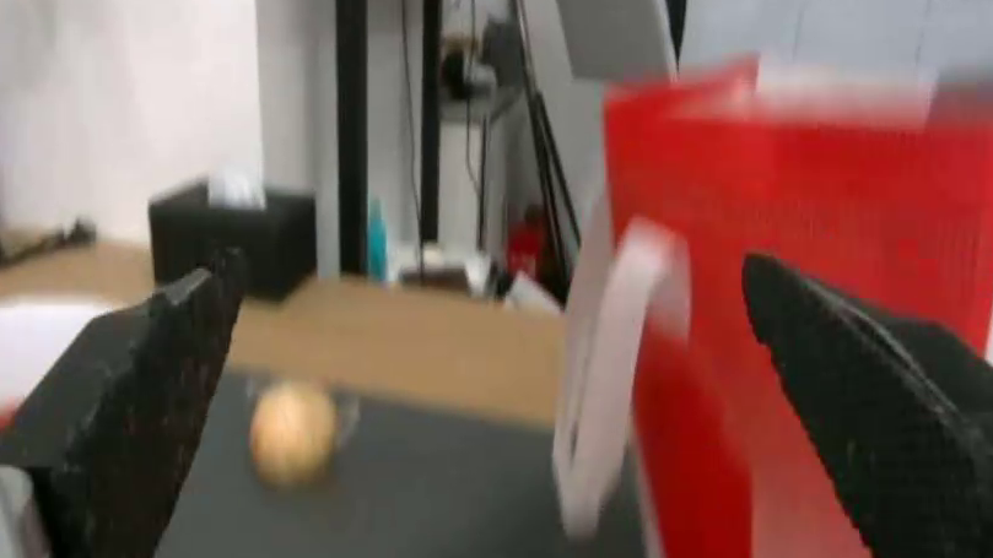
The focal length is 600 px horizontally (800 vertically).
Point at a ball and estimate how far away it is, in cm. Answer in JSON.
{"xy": [291, 432], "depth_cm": 50.6}
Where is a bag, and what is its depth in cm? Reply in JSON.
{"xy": [867, 207], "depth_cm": 16.1}
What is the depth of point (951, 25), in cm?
233.5
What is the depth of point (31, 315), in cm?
54.6
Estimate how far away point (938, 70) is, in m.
2.354
